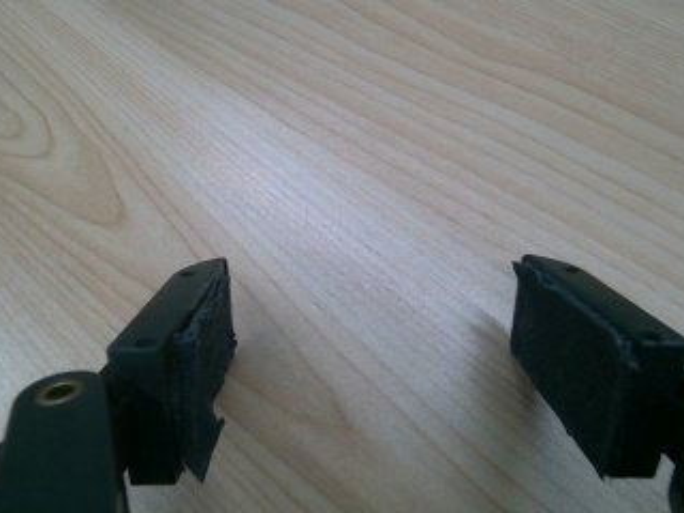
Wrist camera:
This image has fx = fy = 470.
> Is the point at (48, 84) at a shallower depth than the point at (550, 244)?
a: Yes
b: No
b: No
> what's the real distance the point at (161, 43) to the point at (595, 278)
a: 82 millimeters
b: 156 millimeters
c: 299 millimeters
b: 156 millimeters
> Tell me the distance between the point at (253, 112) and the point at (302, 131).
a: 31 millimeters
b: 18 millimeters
b: 18 millimeters
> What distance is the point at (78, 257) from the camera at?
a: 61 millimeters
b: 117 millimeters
b: 117 millimeters
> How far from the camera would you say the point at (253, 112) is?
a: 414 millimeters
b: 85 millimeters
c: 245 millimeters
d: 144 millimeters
d: 144 millimeters
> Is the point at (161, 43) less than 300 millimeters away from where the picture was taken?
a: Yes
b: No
a: Yes
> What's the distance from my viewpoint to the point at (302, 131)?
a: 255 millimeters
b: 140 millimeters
b: 140 millimeters
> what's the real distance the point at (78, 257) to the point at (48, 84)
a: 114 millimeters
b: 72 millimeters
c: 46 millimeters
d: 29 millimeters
b: 72 millimeters
